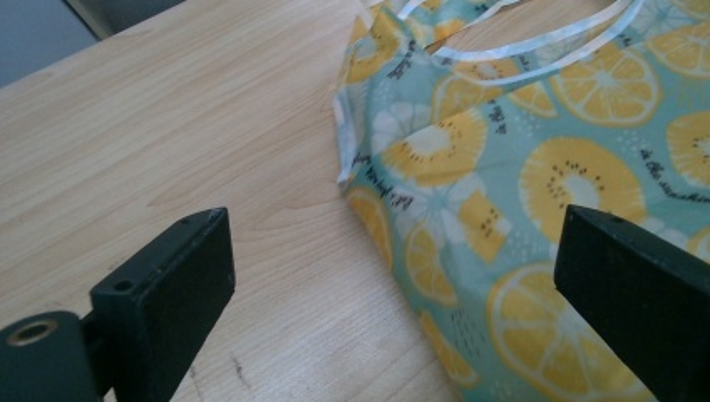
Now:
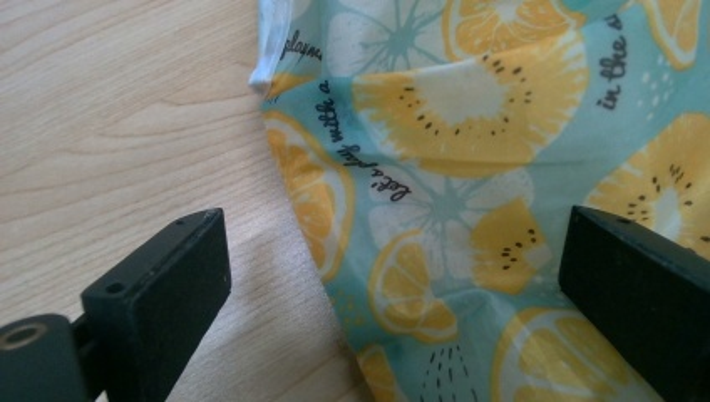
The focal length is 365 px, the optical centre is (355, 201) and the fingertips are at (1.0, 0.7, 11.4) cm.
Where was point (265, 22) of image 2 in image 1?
[342, 152]
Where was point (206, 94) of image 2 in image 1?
[312, 200]
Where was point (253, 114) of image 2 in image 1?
[342, 209]
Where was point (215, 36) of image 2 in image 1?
[314, 166]
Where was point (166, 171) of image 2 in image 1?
[293, 247]
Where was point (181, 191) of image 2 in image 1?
[303, 258]
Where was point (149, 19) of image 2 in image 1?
[275, 161]
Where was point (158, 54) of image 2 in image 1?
[282, 180]
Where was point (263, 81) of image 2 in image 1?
[344, 180]
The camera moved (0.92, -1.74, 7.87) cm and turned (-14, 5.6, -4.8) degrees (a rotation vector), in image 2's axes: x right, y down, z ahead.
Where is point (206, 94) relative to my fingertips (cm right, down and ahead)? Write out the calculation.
In image 1: (312, 200)
Lens distortion: small
With the camera's turn undone = (312, 200) rotated by (14, -5.6, 4.8) degrees = (277, 103)
Disparity in x = 277 − 206 = 71 px
Pixels from centre = 277 − 355 = -78 px
Depth = (focal length × move right − pixels from centre × move ahead) / disparity = (365 × 0.92 − (-78) × 7.87) / 71 = (335.8 − (-613.86)) / 71 = 949.66 / 71 = 13.4 cm
Right of the camera = (x − centre x) × depth / focal length = (206 − 355) × 13.4 / 365 = -5.5 cm
Down from the camera = (y − centre y) × depth / focal length = (94 − 201) × 13.4 / 365 = -3.9 cm
From the fingertips = (right, down, depth) − fingertips = (-5.5, -3.9, 13.4) − (1.0, 0.7, 11.4) = (-6.5, -4.6, 2.0) cm
Between the fingers? no
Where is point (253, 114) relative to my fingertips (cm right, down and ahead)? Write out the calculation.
In image 1: (342, 209)
Lens distortion: small
With the camera's turn undone = (342, 209) rotated by (14, -5.6, 4.8) degrees = (308, 115)
Disparity in x = 308 − 253 = 55 px
Pixels from centre = 308 − 355 = -47 px
Depth = (focal length × move right − pixels from centre × move ahead) / disparity = (365 × 0.92 − (-47) × 7.87) / 55 = (335.8 − (-369.89)) / 55 = 705.69 / 55 = 12.8 cm
Right of the camera = (x − centre x) × depth / focal length = (253 − 355) × 12.8 / 365 = -3.6 cm
Down from the camera = (y − centre y) × depth / focal length = (114 − 201) × 12.8 / 365 = -3.1 cm
From the fingertips = (right, down, depth) − fingertips = (-3.6, -3.1, 12.8) − (1.0, 0.7, 11.4) = (-4.6, -3.8, 1.4) cm
Between the fingers? no
